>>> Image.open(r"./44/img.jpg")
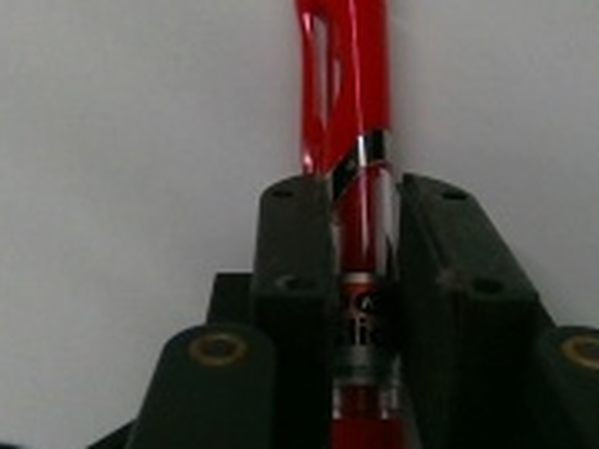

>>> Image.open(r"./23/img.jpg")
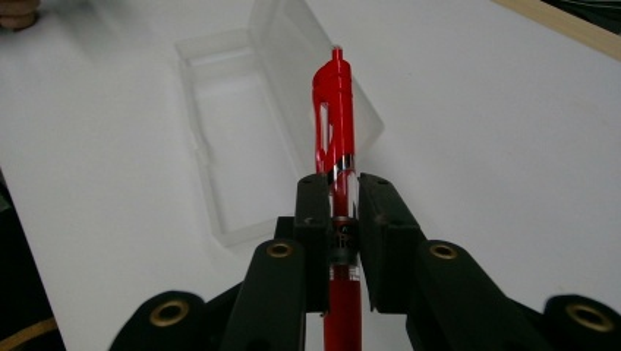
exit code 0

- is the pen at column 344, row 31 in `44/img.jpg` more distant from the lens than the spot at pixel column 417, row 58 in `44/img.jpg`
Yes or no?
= No.
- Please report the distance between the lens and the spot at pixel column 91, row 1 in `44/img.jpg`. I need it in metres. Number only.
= 0.130
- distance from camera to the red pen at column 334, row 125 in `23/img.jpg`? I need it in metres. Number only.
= 0.099
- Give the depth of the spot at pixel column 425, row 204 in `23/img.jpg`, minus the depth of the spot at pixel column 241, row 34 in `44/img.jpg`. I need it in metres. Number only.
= 0.102
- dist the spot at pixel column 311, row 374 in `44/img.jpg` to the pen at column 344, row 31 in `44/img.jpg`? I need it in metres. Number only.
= 0.051
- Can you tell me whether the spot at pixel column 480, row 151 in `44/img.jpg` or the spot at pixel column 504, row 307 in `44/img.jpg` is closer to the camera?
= spot at pixel column 504, row 307 in `44/img.jpg`
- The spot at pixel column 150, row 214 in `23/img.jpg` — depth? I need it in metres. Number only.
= 0.228
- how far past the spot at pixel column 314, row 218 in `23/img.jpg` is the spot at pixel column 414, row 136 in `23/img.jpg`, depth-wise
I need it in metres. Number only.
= 0.190
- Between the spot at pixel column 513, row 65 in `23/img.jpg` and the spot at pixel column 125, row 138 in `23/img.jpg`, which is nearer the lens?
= spot at pixel column 125, row 138 in `23/img.jpg`
